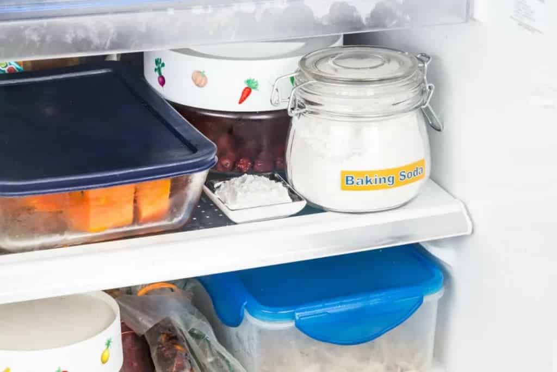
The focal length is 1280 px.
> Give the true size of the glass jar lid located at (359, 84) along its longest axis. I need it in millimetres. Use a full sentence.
A ruler laid along the glass jar lid located at (359, 84) would read about 111 mm.
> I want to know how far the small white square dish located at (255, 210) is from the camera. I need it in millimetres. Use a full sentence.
The distance between the lens and the small white square dish located at (255, 210) is 923 mm.
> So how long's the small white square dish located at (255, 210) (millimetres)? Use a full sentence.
In the real world, the longest dimension of the small white square dish located at (255, 210) is about 71 mm.
